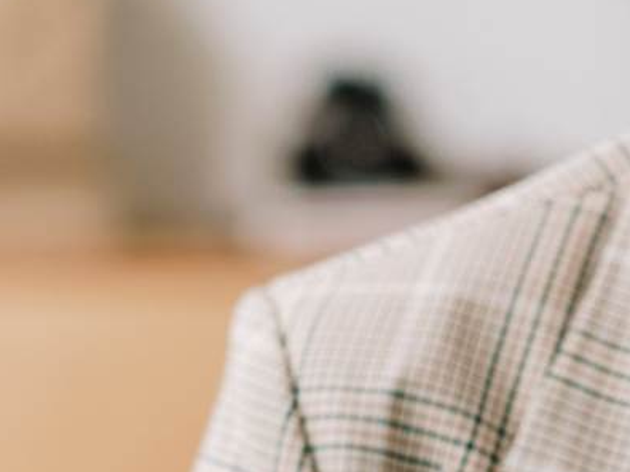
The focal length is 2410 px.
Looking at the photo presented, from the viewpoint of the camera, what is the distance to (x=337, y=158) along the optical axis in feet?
11.1

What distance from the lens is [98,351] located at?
314cm

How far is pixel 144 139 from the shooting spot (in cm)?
364

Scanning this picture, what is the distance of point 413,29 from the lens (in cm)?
359

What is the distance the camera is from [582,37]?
3.59 meters

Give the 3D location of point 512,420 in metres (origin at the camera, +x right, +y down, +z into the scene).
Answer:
(0.09, 0.08, 1.09)

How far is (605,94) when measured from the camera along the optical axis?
3607 mm

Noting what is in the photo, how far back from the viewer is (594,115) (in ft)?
11.9

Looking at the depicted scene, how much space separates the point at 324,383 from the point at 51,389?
2.09 metres

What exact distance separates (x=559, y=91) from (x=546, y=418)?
100 inches

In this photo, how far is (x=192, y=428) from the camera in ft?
10.3

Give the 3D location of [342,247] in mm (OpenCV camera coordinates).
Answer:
(37, 16, 3233)

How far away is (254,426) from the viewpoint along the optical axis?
3.60 feet

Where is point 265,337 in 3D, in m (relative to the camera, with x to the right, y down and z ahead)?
(-0.02, 0.05, 1.12)

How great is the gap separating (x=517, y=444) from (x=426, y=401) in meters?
0.04
